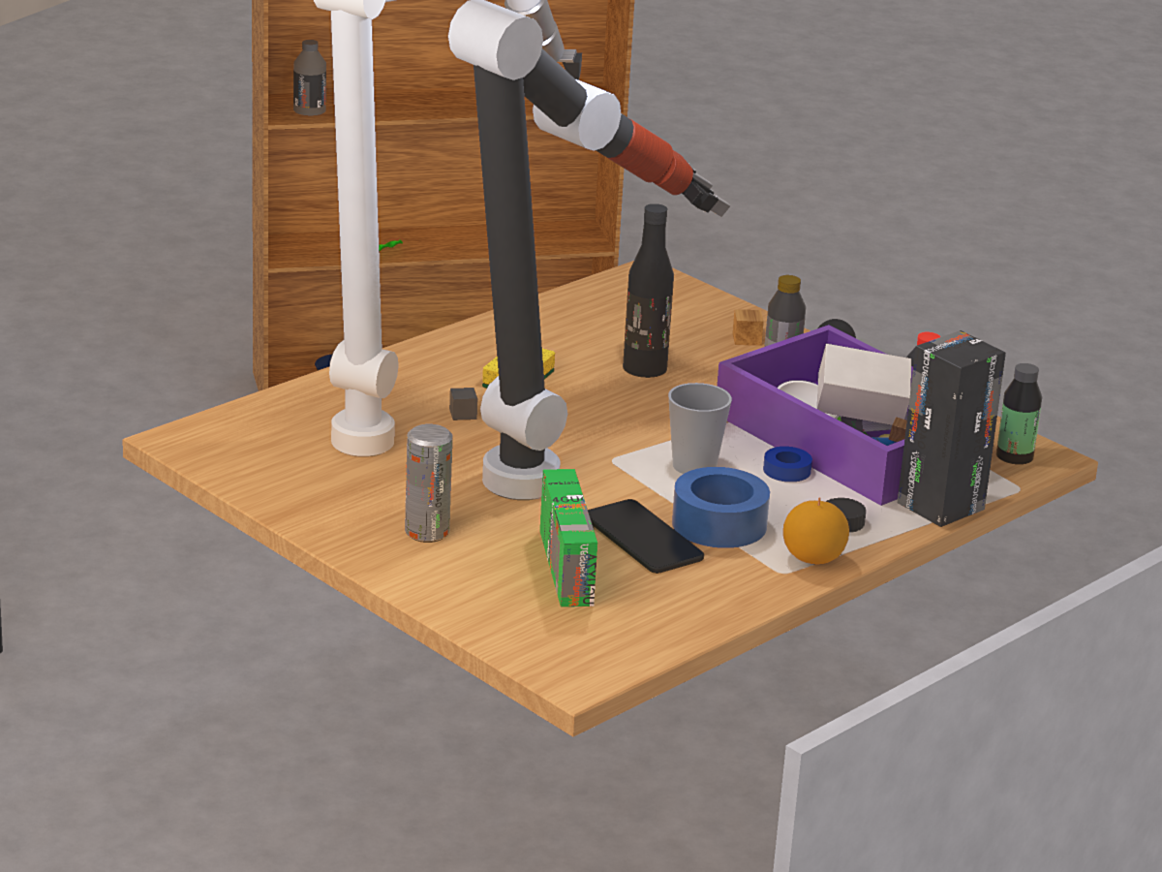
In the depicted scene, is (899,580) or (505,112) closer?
(505,112)

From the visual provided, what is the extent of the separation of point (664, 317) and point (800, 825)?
1.07m

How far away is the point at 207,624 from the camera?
4742 millimetres

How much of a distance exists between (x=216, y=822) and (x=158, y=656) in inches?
19.18

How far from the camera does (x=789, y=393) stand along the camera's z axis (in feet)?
11.81

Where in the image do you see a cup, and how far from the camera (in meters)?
(697,424), 3.412 meters

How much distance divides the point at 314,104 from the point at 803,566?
225.4 cm

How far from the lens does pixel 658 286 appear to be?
3.64 metres

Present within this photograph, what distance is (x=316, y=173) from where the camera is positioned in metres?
5.44

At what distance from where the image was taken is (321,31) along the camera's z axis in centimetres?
530.8

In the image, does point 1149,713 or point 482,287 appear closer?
point 1149,713

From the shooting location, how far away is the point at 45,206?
6.30 meters

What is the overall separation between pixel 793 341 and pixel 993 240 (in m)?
2.87

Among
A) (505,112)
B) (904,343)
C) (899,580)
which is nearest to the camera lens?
(505,112)

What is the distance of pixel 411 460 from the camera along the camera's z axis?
3.23 metres

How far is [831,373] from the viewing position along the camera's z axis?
348.5cm

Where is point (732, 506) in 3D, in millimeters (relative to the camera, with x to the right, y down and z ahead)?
(179, 83, 3291)

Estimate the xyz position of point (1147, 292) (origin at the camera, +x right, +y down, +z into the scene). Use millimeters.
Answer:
(1263, -320, 6195)
